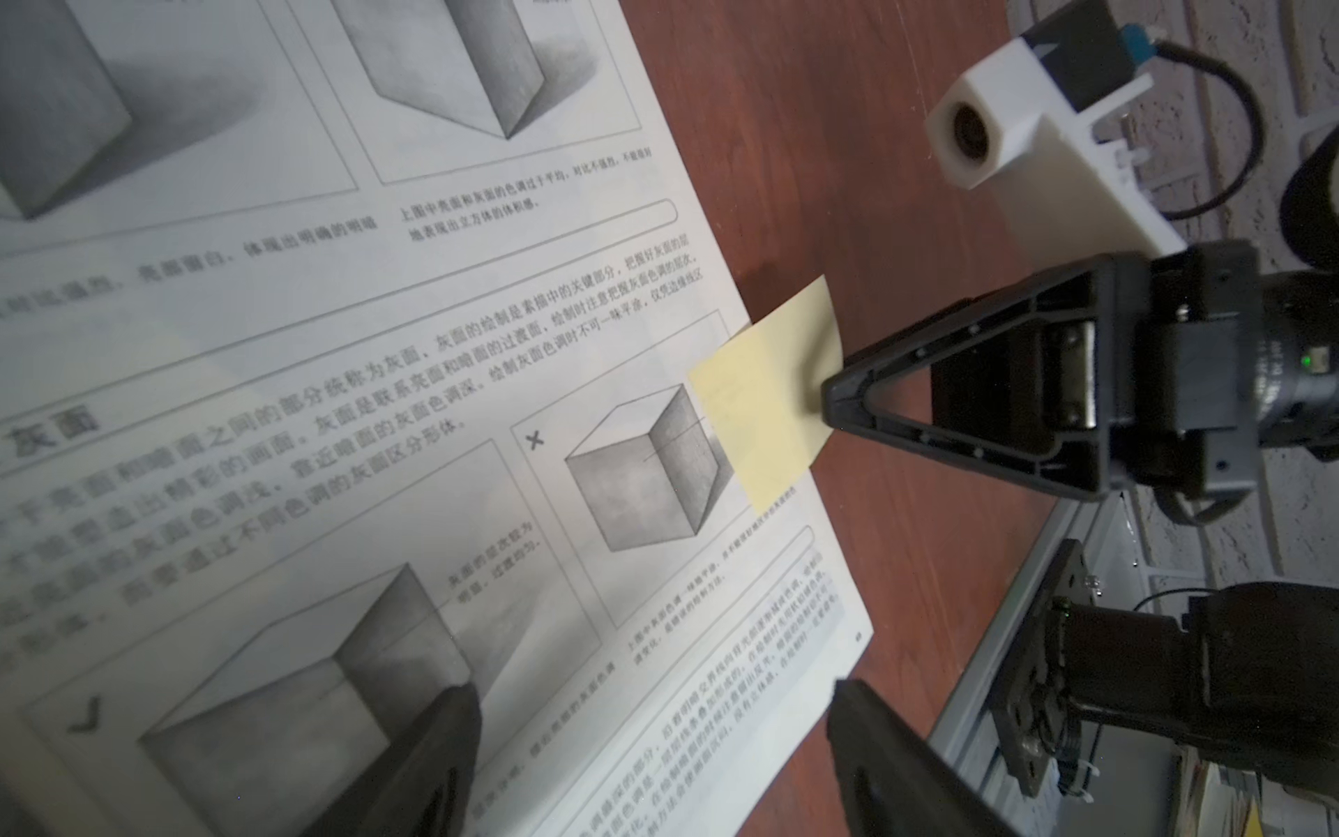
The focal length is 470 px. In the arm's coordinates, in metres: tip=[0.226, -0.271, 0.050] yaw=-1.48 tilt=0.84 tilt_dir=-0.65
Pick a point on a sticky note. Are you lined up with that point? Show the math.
Sticky note: at (767, 406)
Going straight down, the gripper lands at: (585, 645)
Gap right in the image ≈ 0.072 m
Gap up in the image ≈ 0.064 m
Image right, in the arm's axes = (cos(yaw), sin(yaw)) = (cos(-1.48), sin(-1.48)) = (0.091, -0.996)
Image up, in the arm's axes = (-sin(yaw), cos(yaw)) = (0.996, 0.091)
Move = gap right * image right + gap up * image up = 0.072 * (0.091, -0.996) + 0.064 * (0.996, 0.091) = (0.070, -0.066) m
Goal = tip + move = (0.226, -0.271) + (0.070, -0.066) = (0.296, -0.337) m
Distance to move = sqrt(0.070^2 + (-0.066)^2) = 0.096 m
Lined up (within 0.02 m)? 0.096 >= 0.02, so no
